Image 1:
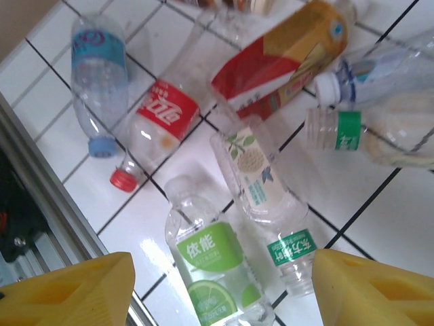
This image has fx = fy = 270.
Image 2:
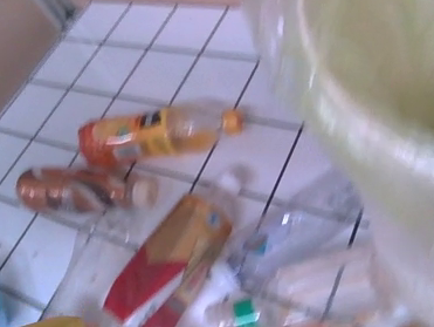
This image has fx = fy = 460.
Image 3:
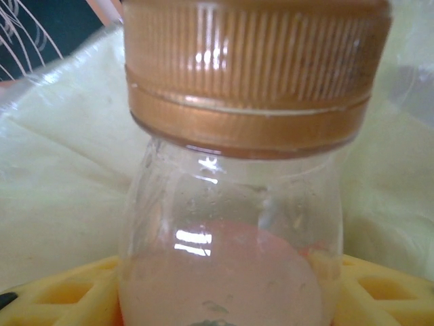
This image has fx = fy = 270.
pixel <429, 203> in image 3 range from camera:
14.5 centimeters
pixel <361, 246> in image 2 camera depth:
44.3 centimeters
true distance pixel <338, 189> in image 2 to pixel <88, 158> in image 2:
30.6 centimeters
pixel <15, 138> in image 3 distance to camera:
13.7 centimeters
